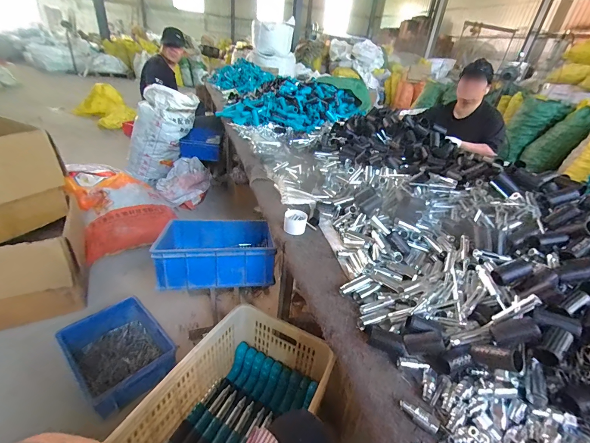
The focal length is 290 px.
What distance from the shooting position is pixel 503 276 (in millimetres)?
556

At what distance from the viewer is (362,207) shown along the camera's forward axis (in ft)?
2.798

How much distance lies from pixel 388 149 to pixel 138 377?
1203 millimetres

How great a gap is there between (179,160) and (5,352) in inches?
56.07

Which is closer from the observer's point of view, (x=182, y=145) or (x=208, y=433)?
(x=208, y=433)

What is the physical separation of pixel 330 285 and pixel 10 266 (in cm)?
115.0

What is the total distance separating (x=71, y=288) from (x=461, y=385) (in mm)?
1391

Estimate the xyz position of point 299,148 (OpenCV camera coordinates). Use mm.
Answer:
(25, -373, 1475)

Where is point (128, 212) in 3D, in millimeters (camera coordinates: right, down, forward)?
(-871, -48, 1508)

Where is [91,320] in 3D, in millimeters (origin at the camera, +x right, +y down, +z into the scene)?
(-738, 361, 1047)

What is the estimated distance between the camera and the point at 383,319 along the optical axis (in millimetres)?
585

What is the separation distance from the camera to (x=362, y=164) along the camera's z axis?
3.719ft

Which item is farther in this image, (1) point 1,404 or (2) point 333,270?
(1) point 1,404

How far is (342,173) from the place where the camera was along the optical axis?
3.854 feet

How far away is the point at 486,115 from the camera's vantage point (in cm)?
189.9

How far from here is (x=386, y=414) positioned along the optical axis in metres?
0.440

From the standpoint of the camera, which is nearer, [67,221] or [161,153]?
[67,221]

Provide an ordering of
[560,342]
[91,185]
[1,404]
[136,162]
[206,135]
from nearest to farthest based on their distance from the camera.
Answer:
1. [560,342]
2. [1,404]
3. [91,185]
4. [136,162]
5. [206,135]

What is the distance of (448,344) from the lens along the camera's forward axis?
519 mm

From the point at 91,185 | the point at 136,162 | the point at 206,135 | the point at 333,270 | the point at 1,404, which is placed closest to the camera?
the point at 333,270

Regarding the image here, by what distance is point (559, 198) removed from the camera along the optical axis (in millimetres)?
668

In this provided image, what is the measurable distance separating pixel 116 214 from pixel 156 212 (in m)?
0.185

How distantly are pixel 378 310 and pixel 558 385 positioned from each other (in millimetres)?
285
